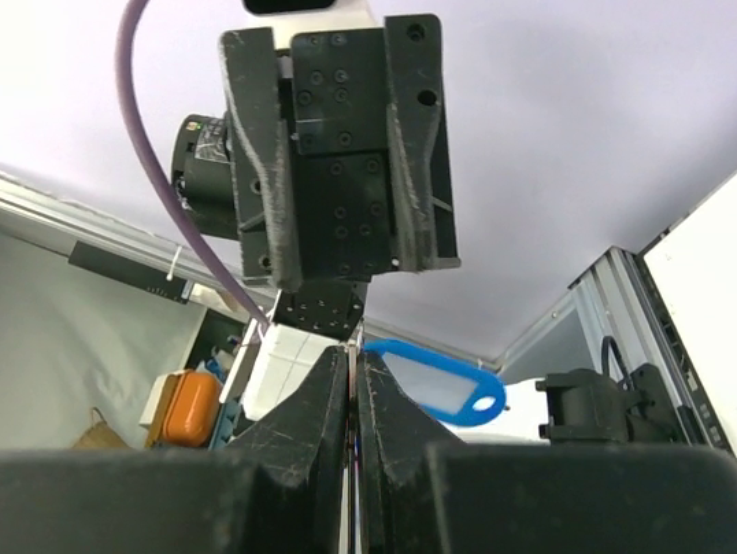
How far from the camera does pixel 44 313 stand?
2.72 m

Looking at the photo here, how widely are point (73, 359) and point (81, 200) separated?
223.0 centimetres

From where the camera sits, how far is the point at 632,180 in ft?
2.13

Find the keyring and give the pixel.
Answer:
(355,355)

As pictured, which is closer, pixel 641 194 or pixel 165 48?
pixel 165 48

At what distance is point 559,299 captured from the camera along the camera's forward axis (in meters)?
0.80

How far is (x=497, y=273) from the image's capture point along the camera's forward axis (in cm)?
76.8

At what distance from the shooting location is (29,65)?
0.60 meters

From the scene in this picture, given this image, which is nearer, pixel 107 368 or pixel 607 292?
pixel 607 292

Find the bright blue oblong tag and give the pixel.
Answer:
(426, 380)

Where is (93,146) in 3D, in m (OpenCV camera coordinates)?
(-0.341, -0.162, 0.664)

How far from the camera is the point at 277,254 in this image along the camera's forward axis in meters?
0.15

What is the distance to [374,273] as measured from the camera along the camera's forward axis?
224 millimetres

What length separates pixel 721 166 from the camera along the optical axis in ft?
2.06

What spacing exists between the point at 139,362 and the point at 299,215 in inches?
111.81

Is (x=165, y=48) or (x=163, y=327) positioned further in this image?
(x=163, y=327)

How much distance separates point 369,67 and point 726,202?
1.780ft

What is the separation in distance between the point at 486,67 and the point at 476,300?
351mm

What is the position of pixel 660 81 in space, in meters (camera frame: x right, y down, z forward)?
(0.306, -0.204, 0.569)
